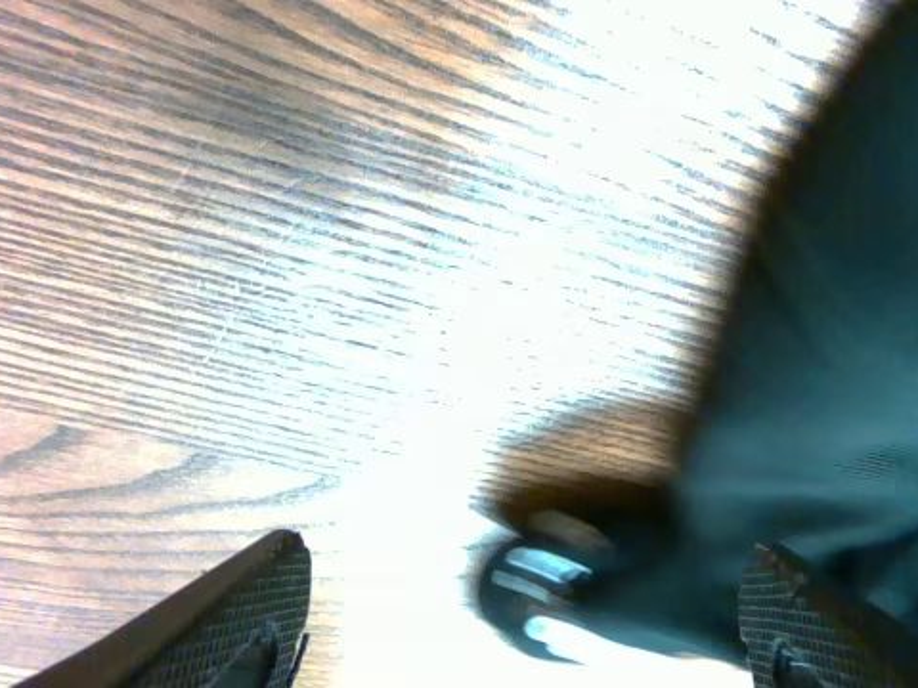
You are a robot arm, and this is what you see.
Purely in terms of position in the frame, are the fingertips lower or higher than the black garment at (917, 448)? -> lower
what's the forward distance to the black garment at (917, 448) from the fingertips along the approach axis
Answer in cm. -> 5.5
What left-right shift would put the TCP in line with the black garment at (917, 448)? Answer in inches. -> right by 3.8
